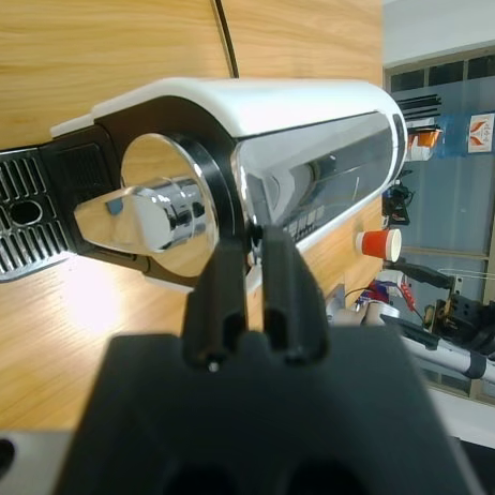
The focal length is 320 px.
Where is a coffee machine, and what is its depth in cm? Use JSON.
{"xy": [178, 165], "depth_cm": 12.6}
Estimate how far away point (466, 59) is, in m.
2.08
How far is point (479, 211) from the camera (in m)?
2.37
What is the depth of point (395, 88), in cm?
238.2
